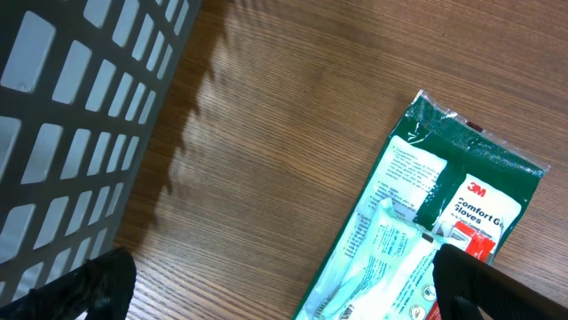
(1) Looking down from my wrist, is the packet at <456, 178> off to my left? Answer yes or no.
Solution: No.
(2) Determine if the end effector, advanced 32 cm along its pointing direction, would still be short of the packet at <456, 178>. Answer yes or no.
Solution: No.
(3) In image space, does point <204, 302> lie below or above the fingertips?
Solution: Below.
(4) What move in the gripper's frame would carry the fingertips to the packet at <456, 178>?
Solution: 15.2 cm to the right, 5.3 cm down, 15.0 cm forward.
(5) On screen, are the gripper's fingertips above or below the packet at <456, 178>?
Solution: Below.
